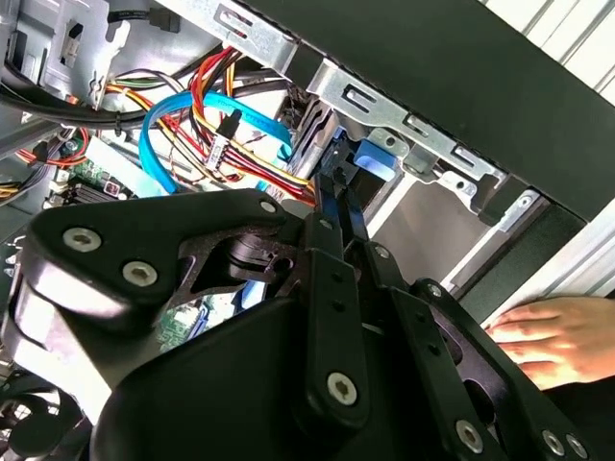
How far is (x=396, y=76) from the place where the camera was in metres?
0.123

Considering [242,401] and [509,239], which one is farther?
[509,239]

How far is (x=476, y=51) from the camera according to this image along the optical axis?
12.0 cm

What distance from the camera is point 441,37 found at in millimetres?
118

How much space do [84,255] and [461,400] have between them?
0.250 ft

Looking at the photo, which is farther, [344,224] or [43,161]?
[43,161]

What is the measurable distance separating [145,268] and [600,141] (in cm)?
15.4

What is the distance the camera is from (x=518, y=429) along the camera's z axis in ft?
0.273

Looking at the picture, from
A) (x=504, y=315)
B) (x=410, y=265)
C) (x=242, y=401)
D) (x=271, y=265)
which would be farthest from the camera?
(x=504, y=315)

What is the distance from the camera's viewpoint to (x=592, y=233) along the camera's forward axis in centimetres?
35.8

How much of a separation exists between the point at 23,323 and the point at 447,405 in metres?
0.083

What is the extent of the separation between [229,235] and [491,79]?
0.099m

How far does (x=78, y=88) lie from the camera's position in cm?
23.2

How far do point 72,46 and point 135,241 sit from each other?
0.691 ft

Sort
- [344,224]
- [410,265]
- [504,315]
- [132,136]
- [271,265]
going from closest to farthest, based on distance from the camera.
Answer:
[271,265] < [344,224] < [410,265] < [132,136] < [504,315]

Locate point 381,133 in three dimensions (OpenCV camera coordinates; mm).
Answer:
(29, -37, 147)

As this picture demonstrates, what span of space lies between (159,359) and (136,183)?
68 mm

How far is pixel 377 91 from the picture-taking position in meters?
0.130

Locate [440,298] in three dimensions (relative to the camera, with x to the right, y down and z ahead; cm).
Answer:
(4.2, 2.2, 11.9)

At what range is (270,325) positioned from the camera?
0.080 metres

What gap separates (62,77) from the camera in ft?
0.751

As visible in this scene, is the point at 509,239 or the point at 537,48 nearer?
the point at 537,48

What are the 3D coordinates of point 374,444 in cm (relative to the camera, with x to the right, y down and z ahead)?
(1.2, 3.8, 6.7)
